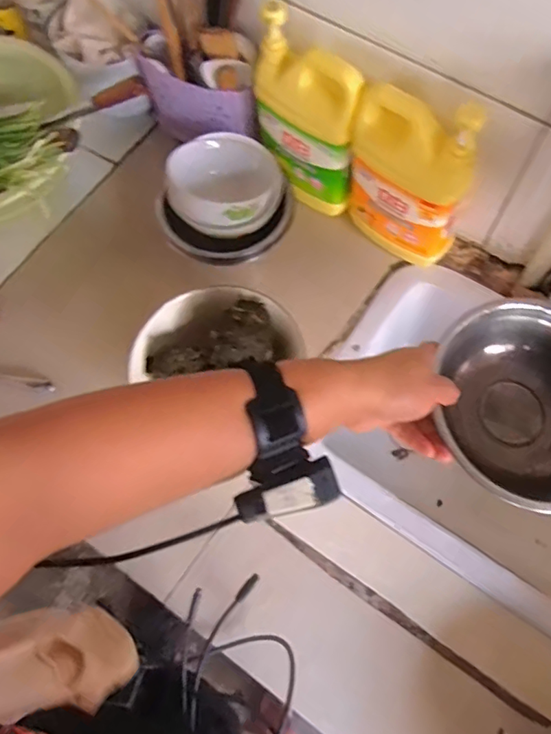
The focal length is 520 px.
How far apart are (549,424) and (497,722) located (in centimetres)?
33.4

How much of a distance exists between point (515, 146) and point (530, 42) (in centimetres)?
10.2

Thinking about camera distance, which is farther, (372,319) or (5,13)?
(5,13)

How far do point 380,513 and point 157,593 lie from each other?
26.9cm

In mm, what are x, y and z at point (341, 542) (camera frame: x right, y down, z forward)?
(79, 209, 610)

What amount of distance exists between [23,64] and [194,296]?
48.1cm

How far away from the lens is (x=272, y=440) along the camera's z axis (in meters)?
0.326

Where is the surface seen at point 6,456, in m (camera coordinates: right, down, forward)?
(-0.133, 0.045, 0.268)

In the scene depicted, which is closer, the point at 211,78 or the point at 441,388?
the point at 441,388

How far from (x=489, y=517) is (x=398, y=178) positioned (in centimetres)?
49.0

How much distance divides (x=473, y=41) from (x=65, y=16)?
21.49 inches

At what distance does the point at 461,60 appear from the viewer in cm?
56.5

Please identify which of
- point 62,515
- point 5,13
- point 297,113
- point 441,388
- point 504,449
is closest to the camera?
point 62,515

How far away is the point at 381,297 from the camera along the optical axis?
695 mm

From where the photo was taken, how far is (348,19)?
0.573 m

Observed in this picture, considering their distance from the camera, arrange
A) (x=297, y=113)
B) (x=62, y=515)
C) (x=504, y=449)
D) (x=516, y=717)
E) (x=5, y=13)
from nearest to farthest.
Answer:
(x=62, y=515), (x=504, y=449), (x=516, y=717), (x=297, y=113), (x=5, y=13)

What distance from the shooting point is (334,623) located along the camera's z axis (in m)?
0.595

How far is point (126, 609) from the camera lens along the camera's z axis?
1.238m

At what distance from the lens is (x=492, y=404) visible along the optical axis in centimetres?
46.7

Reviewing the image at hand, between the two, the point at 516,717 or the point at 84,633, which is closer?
the point at 84,633

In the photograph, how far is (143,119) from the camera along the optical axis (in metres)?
0.828

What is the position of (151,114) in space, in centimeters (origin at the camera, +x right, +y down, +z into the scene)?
(-18.9, -38.9, 81.9)

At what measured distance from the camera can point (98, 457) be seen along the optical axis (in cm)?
29.2
